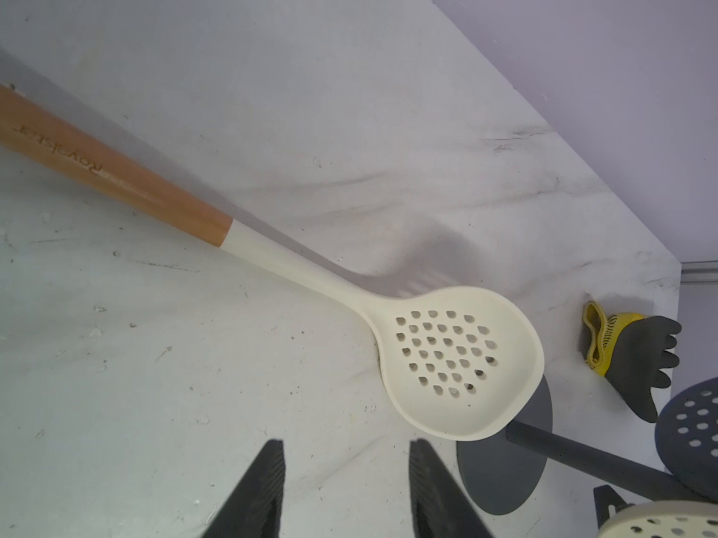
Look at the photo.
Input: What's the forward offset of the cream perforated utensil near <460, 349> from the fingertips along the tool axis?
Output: roughly 5.0in
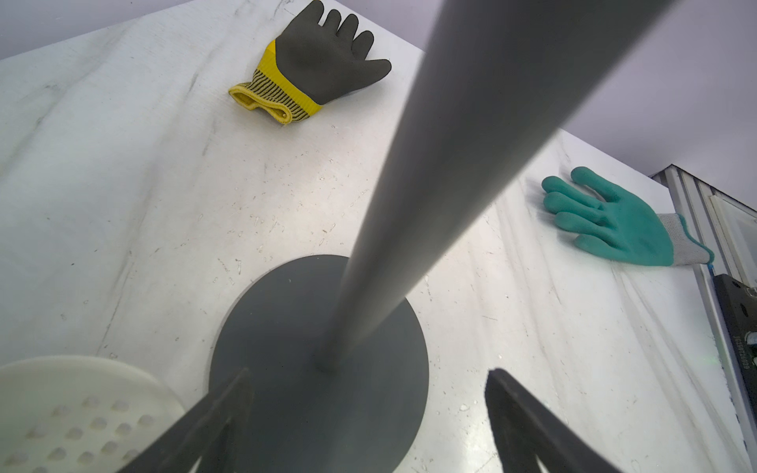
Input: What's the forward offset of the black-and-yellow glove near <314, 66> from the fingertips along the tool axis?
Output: roughly 11.1in
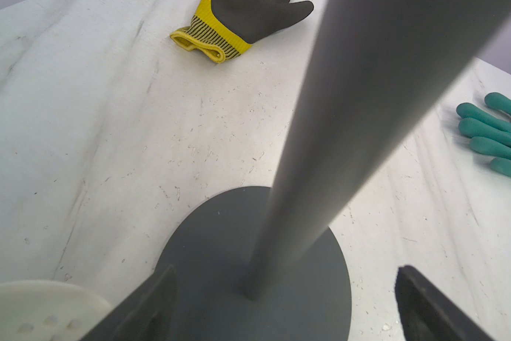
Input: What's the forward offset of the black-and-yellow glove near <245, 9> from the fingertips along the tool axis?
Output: roughly 11.3in
